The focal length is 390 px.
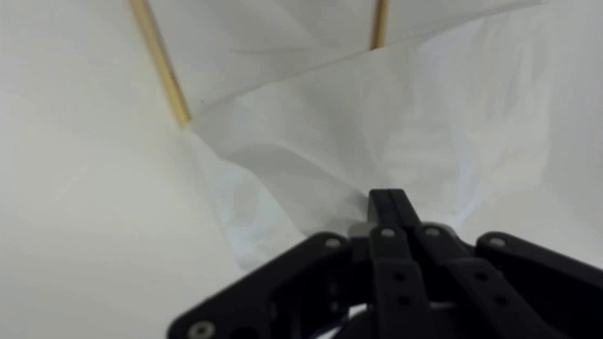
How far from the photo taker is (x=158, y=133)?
0.639ft

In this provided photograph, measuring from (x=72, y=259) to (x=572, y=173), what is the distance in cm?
31.6

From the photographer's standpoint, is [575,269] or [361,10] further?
[361,10]

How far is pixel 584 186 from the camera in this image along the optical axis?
0.276m

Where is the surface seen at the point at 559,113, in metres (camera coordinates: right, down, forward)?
(0.166, -0.036, 0.249)

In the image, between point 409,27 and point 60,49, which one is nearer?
point 60,49

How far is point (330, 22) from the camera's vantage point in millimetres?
196

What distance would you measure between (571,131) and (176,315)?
0.276 m

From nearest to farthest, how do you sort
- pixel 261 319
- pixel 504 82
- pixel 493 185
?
1. pixel 261 319
2. pixel 504 82
3. pixel 493 185

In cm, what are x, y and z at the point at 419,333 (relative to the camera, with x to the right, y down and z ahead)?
(2.3, 3.2, 7.5)

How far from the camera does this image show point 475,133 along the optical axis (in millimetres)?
238

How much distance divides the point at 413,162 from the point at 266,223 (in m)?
0.091

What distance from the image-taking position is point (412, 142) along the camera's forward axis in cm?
22.5

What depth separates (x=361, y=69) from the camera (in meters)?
0.206

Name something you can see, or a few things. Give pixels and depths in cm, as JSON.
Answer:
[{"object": "white cloth", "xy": [386, 123], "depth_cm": 21.8}]

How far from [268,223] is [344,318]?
0.329ft

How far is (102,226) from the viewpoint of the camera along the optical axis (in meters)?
0.204

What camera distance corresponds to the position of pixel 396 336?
0.075 metres
